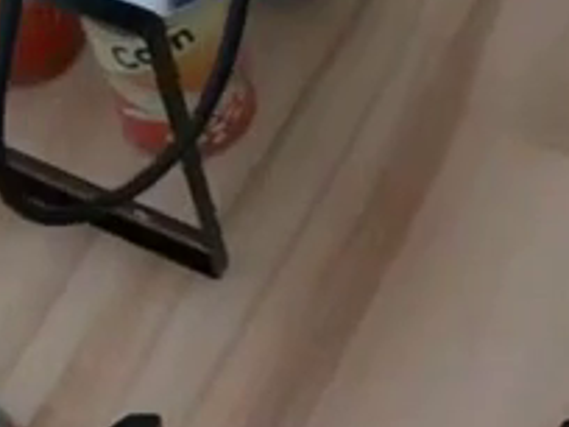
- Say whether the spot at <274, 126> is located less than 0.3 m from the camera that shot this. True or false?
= false
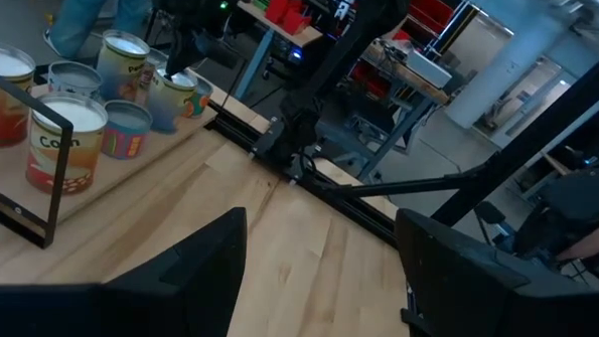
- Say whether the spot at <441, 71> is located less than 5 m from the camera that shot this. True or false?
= true
